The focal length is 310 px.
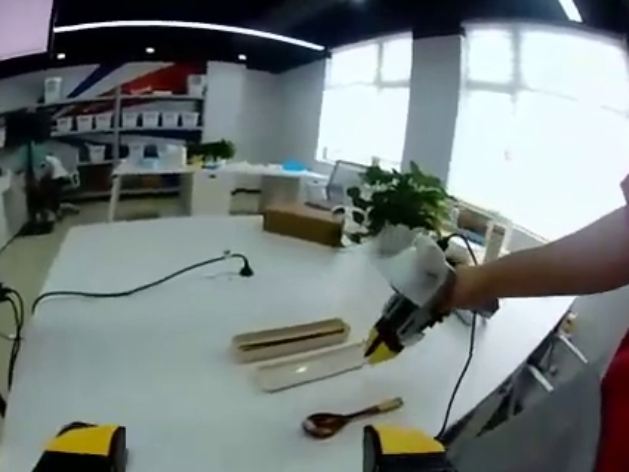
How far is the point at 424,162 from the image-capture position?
307.2 cm

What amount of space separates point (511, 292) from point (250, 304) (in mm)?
524

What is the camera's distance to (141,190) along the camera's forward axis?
4.781 metres

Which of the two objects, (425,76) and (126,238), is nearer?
(126,238)

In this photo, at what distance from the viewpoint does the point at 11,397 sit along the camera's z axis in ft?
0.817

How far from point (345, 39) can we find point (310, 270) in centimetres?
444.4

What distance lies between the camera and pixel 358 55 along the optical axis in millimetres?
3972

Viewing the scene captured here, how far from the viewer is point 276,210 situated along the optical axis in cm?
119.2

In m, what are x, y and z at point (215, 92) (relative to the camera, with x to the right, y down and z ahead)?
(-1.754, -2.831, 5.385)

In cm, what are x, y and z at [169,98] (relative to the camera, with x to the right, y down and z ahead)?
(-252.3, -267.2, 499.1)

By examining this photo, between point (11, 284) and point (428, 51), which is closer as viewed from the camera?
point (11, 284)

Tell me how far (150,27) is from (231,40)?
1506 mm

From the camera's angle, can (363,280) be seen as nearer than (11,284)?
Yes

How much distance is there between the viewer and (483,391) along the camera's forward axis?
499mm

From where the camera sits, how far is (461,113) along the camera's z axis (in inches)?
105.17

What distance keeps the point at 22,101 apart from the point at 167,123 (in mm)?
3139

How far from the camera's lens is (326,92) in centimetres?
465.3

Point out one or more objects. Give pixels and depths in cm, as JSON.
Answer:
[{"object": "cardboard box", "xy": [305, 224], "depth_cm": 117.4}, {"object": "potted plant", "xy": [401, 201], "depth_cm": 116.4}, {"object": "spoon", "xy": [350, 416], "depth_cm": 39.9}]
